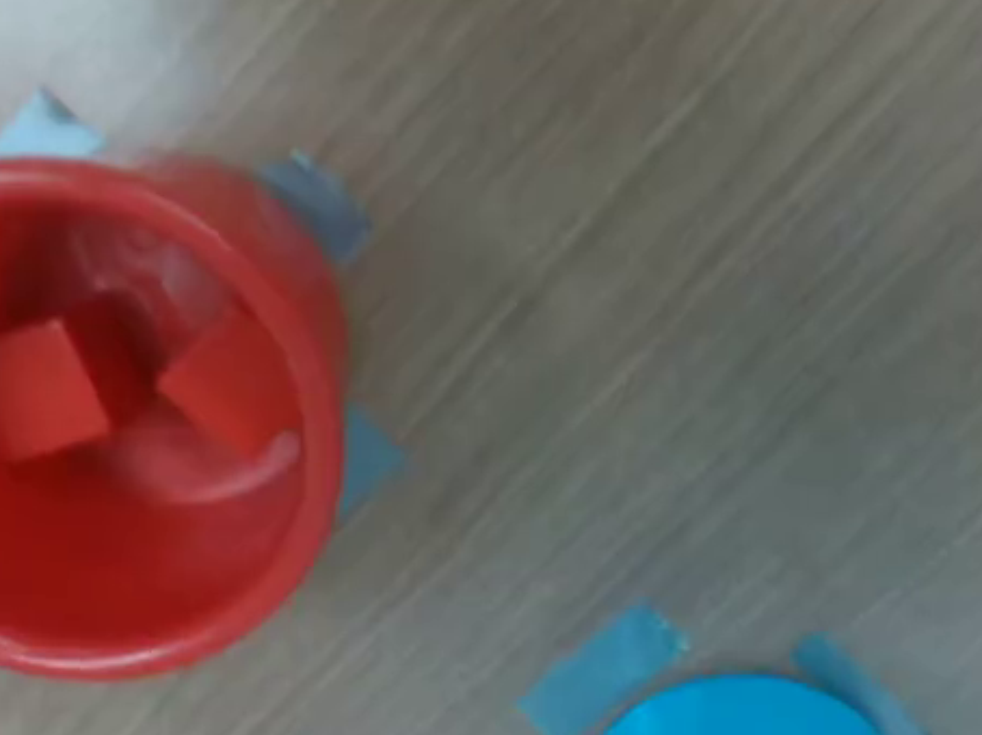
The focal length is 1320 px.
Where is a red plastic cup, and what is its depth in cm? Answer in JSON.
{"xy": [122, 550], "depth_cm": 27.9}
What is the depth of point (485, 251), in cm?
28.8
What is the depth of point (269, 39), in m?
0.274
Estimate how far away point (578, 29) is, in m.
0.272
